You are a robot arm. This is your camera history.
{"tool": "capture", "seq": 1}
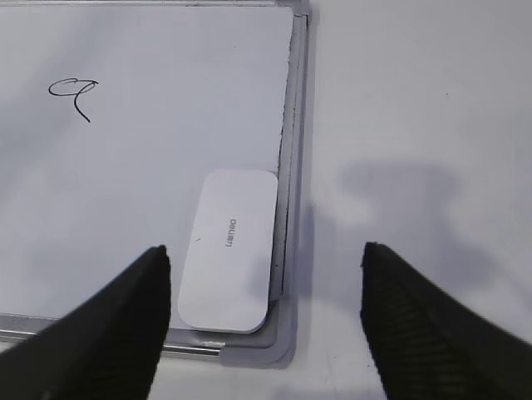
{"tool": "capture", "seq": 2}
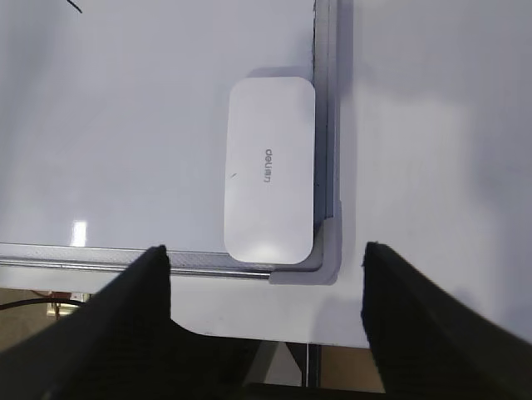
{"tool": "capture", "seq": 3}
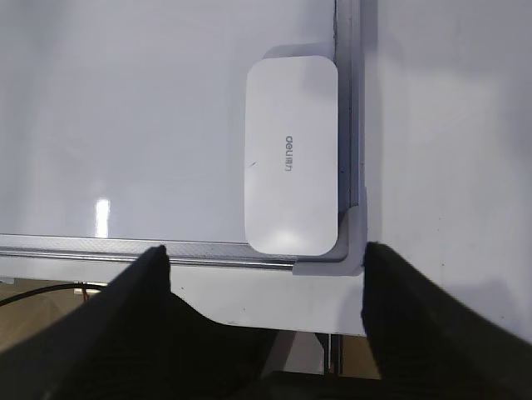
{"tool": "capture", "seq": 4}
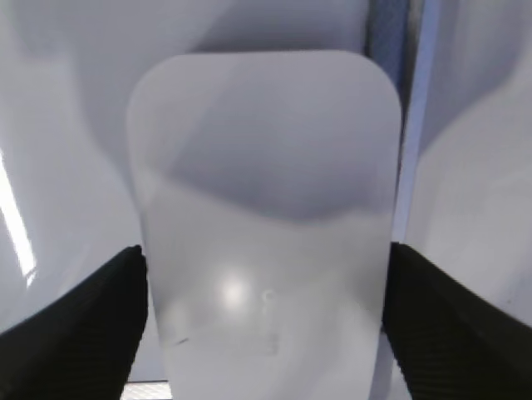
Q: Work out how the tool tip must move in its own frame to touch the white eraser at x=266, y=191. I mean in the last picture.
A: Roughly 0.0 inches to the right, 1.2 inches up and 0.4 inches back.
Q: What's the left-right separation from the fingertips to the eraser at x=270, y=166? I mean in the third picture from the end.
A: Estimate: 0.3 inches to the right.
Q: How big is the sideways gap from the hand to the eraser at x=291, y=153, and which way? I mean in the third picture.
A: Just about 0.8 inches to the right.
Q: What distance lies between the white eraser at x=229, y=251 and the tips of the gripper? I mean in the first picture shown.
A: Roughly 7.1 inches.
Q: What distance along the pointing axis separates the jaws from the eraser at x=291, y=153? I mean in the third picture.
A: Close to 6.0 inches.
